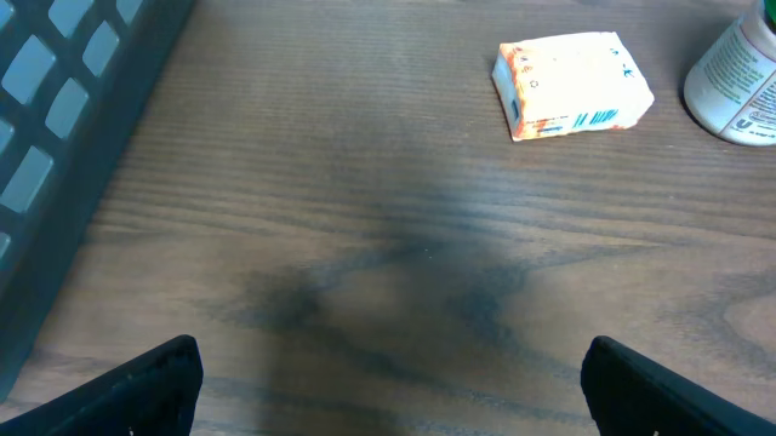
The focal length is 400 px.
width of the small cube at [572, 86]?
Roughly 7.6 centimetres.
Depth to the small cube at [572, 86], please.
Roughly 20.8 centimetres.
